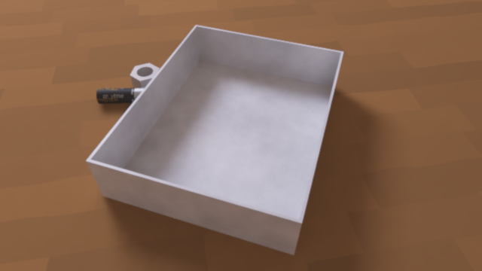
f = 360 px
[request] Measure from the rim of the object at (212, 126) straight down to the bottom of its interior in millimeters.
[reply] 40 millimeters
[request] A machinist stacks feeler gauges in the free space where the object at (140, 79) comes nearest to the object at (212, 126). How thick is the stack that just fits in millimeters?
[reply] 21 millimeters
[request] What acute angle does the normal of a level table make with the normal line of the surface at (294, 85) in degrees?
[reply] 0 deg
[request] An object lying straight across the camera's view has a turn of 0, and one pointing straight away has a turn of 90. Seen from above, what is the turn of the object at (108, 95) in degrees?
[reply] 2 deg
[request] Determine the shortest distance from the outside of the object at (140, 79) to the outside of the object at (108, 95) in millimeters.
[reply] 7 millimeters
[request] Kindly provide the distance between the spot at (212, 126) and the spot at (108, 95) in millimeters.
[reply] 104 millimeters
